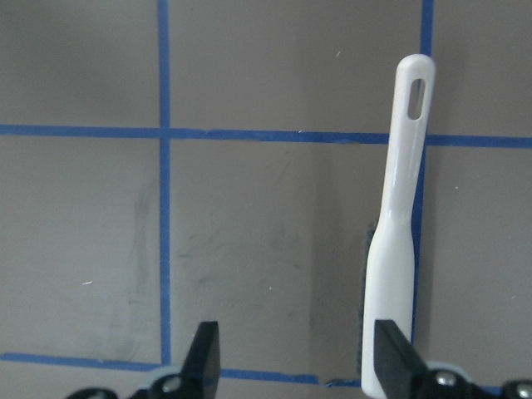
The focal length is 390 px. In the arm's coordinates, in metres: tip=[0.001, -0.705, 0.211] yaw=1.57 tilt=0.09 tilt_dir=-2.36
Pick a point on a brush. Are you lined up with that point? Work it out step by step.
Brush: at (388, 291)
Going straight down, the gripper lands at: (296, 252)
Gap right in the picture ~ 0.072 m
Gap up in the picture ~ -0.022 m
Picture right, in the arm's axes = (cos(yaw), sin(yaw)) = (cos(1.57), sin(1.57)) = (0.001, 1.000)
Picture up, in the arm's axes = (-sin(yaw), cos(yaw)) = (-1.000, 0.001)
Move = gap right * picture right + gap up * picture up = 0.072 * (0.001, 1.000) + (-0.022) * (-1.000, 0.001) = (0.022, 0.072) m
Target = tip + move = (0.001, -0.705) + (0.022, 0.072) = (0.023, -0.633) m
Distance to move = sqrt(0.022**2 + 0.072**2) = 0.075 m
Lined up (within 0.02 m)? 0.075 >= 0.02, so no
